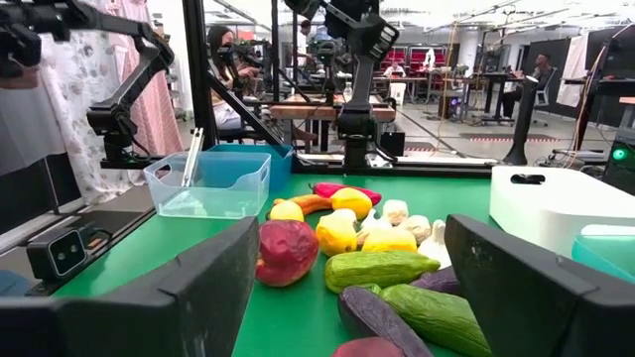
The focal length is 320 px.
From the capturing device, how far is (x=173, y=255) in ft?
1.51

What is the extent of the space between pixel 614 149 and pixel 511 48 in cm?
188.2

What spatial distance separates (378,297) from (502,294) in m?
0.25

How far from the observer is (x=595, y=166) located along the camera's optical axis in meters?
3.43

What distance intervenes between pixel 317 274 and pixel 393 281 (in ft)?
0.33

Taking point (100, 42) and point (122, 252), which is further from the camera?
point (100, 42)

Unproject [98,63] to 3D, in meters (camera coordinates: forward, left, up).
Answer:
(3.342, 2.269, 1.167)

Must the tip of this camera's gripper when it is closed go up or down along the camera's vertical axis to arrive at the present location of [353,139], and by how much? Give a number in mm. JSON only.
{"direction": "up", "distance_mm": 108}

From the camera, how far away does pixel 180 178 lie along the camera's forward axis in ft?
2.24

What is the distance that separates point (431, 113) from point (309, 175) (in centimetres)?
441.4

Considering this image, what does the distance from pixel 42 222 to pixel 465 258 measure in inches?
148.66

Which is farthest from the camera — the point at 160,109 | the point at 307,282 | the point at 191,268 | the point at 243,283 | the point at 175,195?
the point at 160,109

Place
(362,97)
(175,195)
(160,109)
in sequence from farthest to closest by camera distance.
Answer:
(160,109)
(362,97)
(175,195)

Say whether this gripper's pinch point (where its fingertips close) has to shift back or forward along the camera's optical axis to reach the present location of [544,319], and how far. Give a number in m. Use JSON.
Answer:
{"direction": "back", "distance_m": 0.041}

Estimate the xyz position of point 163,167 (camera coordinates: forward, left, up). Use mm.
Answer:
(663, 317, 22)

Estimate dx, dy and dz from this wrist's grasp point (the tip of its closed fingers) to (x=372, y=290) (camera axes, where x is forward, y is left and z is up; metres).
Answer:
(0.239, -0.045, -0.100)

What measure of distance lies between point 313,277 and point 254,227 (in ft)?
1.04

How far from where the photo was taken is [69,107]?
305.6 cm

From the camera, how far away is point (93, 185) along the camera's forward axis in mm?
3289

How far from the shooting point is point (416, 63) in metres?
4.67

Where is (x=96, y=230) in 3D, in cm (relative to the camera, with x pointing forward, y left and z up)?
(48.5, 33.2, -7.8)

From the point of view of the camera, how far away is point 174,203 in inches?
23.09

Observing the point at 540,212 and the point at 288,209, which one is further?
the point at 288,209

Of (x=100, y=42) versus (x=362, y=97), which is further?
(x=100, y=42)

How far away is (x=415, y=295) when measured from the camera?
12.41 inches

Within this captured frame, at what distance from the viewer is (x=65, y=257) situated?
401 millimetres

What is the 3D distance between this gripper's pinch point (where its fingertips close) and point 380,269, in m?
0.27
